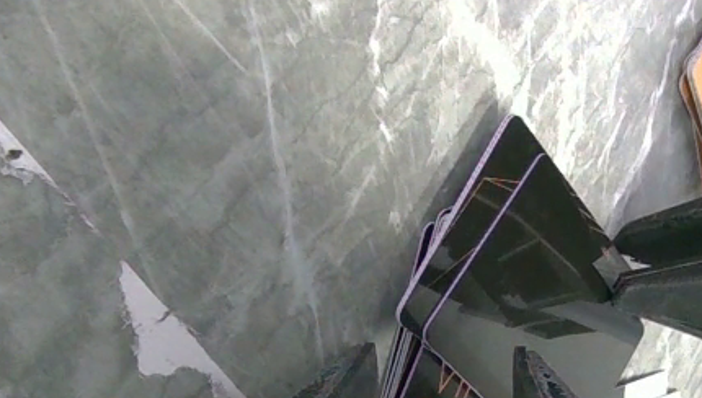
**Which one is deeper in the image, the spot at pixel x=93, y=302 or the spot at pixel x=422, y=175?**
the spot at pixel x=422, y=175

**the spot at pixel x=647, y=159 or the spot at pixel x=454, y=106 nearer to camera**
the spot at pixel x=454, y=106

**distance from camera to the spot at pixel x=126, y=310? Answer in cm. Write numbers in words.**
twelve centimetres

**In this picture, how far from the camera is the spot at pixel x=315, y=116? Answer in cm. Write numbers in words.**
fourteen centimetres

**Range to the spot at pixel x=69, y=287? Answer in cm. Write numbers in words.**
eleven centimetres

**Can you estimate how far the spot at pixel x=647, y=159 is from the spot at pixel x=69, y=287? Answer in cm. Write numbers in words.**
seventeen centimetres

